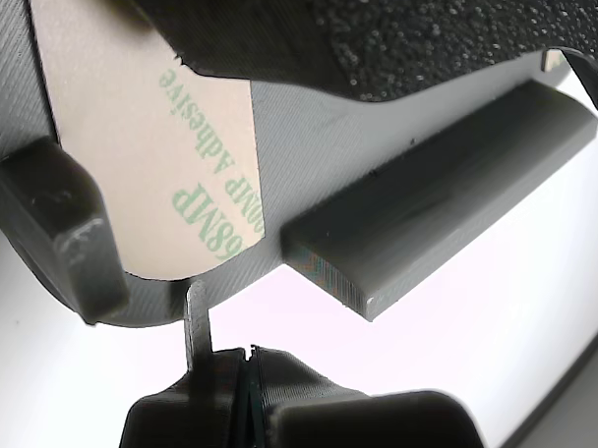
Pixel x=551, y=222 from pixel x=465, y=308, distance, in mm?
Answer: 91 mm
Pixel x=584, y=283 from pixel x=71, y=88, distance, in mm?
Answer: 528 mm
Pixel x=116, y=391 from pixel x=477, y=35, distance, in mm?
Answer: 157 mm
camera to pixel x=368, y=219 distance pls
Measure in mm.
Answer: 122 mm
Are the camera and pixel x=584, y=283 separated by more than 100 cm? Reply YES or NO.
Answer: NO
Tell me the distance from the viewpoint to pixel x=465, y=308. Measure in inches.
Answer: 13.5 in
